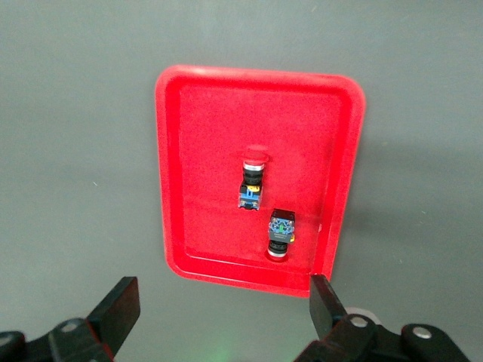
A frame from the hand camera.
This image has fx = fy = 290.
TCP correction for the red tray at (219, 115): Left: 2 centimeters, up: 14 centimeters.
tool tip to the red tray at (219, 115) along axis: 26 centimeters.
